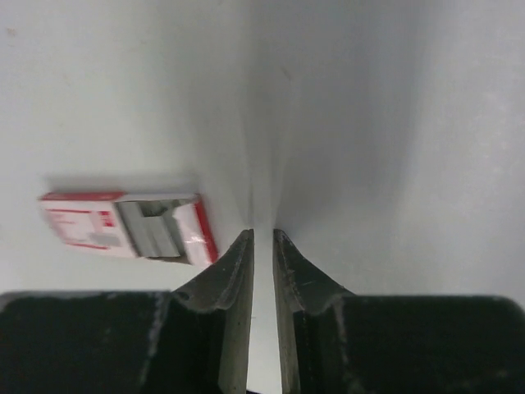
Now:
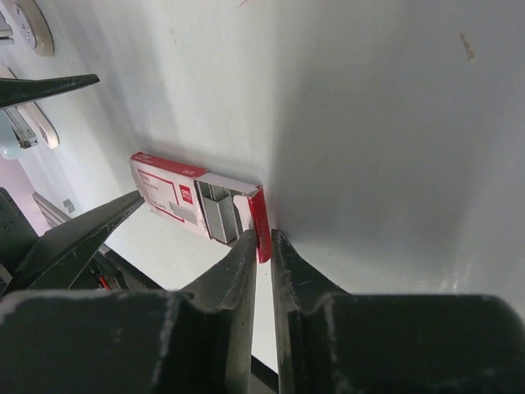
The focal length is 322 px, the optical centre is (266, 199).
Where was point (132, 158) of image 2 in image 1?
[42, 199]
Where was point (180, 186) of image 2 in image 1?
[100, 213]
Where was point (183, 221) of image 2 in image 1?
[106, 248]
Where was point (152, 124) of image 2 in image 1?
[57, 163]
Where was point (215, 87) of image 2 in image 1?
[118, 119]
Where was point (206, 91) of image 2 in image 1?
[111, 124]
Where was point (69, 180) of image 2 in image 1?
out of view
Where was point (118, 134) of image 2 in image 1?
[17, 181]
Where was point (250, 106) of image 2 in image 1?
[152, 130]
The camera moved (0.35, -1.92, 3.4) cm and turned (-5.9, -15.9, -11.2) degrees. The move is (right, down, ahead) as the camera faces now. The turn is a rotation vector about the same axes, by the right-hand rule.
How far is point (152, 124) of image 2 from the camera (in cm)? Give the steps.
Match in image 1: (57, 163)
Lens distortion: small
Corrected for the turn = (57, 163) rotated by (5.9, 15.9, 11.2) degrees = (176, 107)
Shift in x = 176 - 152 = 24 px
Pixels from centre = 176 - 266 = -90 px
Depth = (focal length * move right - pixels from centre * move ahead) / shift = (322 * 0.35 - (-90) * 3.4) / 24 = (112.7 - (-306)) / 24 = 418.7 / 24 = 17.4 cm
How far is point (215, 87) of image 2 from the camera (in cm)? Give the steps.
Match in image 1: (118, 119)
Lens distortion: small
Corrected for the turn = (118, 119) rotated by (5.9, 15.9, 11.2) degrees = (233, 72)
Shift in x = 233 - 215 = 18 px
Pixels from centre = 233 - 266 = -33 px
Depth = (focal length * move right - pixels from centre * move ahead) / shift = (322 * 0.35 - (-33) * 3.4) / 18 = (112.7 - (-112.2)) / 18 = 224.9 / 18 = 12.5 cm
